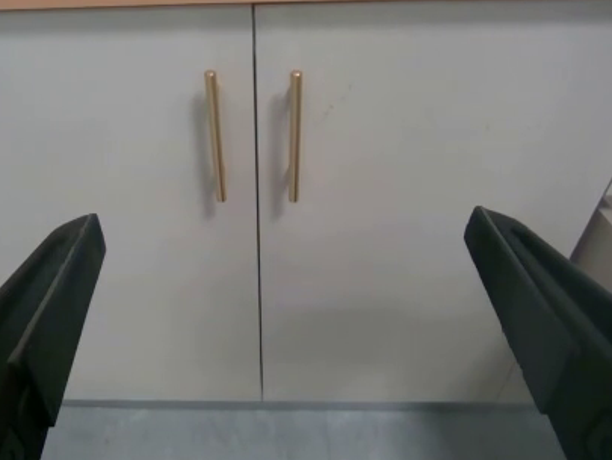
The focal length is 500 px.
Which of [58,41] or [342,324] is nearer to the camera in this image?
[58,41]

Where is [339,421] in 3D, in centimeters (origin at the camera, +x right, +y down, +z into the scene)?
(5.9, 35.0, 90.6)

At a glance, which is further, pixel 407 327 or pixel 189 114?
pixel 407 327

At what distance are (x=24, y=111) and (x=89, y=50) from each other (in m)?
0.097

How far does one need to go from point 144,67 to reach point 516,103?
359 millimetres

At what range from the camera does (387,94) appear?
0.491 meters

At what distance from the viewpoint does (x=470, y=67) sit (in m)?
0.481

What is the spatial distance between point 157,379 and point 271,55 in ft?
1.763

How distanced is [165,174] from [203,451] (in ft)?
1.796

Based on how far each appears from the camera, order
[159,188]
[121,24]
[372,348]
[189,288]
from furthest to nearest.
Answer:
[372,348], [189,288], [159,188], [121,24]

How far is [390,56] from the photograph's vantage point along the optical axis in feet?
1.529

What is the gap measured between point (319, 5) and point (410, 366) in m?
0.564

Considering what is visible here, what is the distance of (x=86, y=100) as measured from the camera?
1.510ft

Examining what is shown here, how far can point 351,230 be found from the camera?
601 mm

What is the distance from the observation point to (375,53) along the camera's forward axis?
0.462 metres

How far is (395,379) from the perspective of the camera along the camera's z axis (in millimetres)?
810

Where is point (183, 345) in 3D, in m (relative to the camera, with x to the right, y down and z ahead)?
(-0.182, 0.170, 0.711)

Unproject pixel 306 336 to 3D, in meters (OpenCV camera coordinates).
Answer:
(-0.002, 0.155, 0.722)

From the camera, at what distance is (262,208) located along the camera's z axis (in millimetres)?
566

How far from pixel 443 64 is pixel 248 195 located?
23.4 cm

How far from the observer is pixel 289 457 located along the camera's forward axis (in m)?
0.845

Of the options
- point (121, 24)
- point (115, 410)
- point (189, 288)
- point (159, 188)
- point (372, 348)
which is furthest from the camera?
point (115, 410)

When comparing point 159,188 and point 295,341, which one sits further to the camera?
point 295,341
